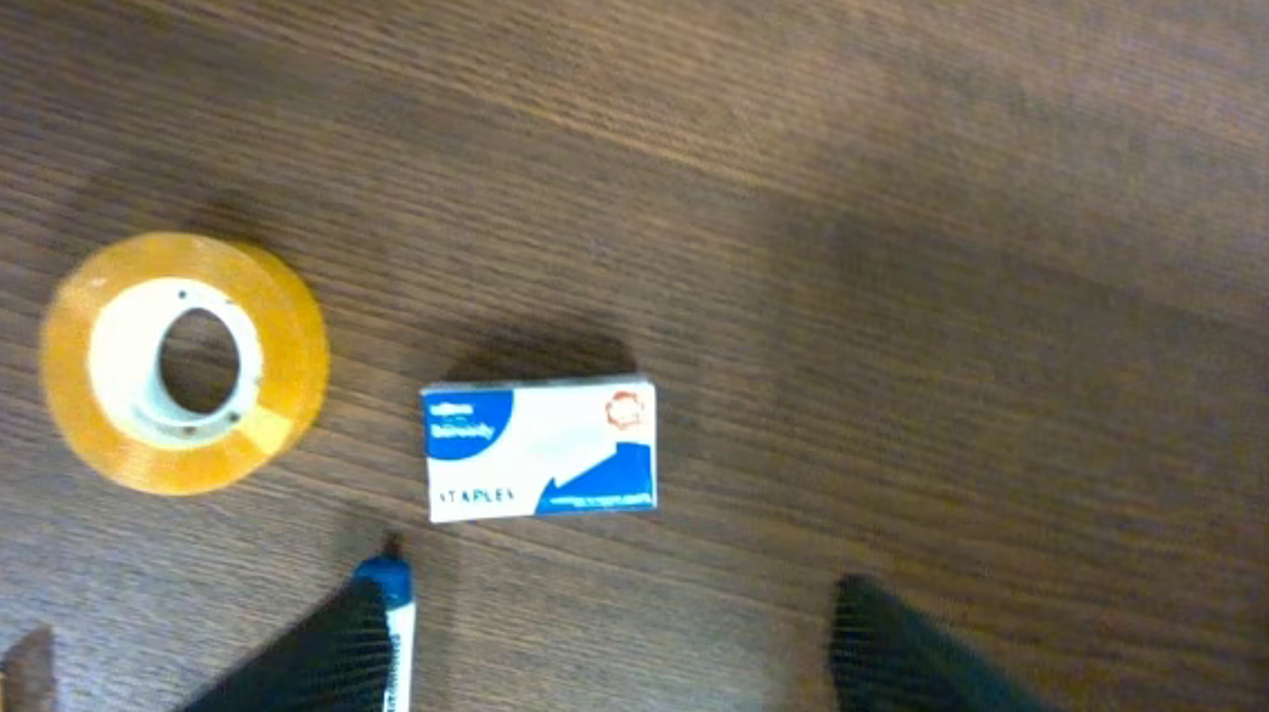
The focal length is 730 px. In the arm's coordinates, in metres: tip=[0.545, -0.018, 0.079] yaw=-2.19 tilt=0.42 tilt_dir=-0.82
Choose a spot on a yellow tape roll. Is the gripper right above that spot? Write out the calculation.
Yellow tape roll: pixel (168, 451)
Going straight down, the gripper lands at: (589, 491)
Offset right in the image ~ -0.090 m
Offset up in the image ~ 0.009 m
Image right, in the arm's axes = (cos(yaw), sin(yaw)) = (cos(-2.19), sin(-2.19)) = (-0.580, -0.814)
Image up, in the arm's axes = (-sin(yaw), cos(yaw)) = (0.814, -0.580)
Move = offset right * image right + offset up * image up = -0.090 * (-0.580, -0.814) + 0.009 * (0.814, -0.580) = (0.060, 0.068) m
New position = tip + move = (0.545, -0.018) + (0.060, 0.068) = (0.605, 0.050) m
Distance to move = sqrt(0.060**2 + 0.068**2) = 0.091 m
Lined up (within 0.02 m)? 0.091 >= 0.02, so no
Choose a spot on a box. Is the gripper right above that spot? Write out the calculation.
Box: pixel (541, 447)
Going straight down, the gripper lands at: (589, 491)
Offset right in the image ~ -0.011 m
Offset up in the image ~ 0.010 m
Image right, in the arm's axes = (cos(yaw), sin(yaw)) = (cos(-2.19), sin(-2.19)) = (-0.580, -0.814)
Image up, in the arm's axes = (-sin(yaw), cos(yaw)) = (0.814, -0.580)
Move = offset right * image right + offset up * image up = -0.011 * (-0.580, -0.814) + 0.010 * (0.814, -0.580) = (0.015, 0.003) m
New position = tip + move = (0.545, -0.018) + (0.015, 0.003) = (0.560, -0.015) m
Distance to move = sqrt(0.015**2 + 0.003**2) = 0.015 m
Lined up (within 0.02 m)? 0.015 < 0.02, so yes
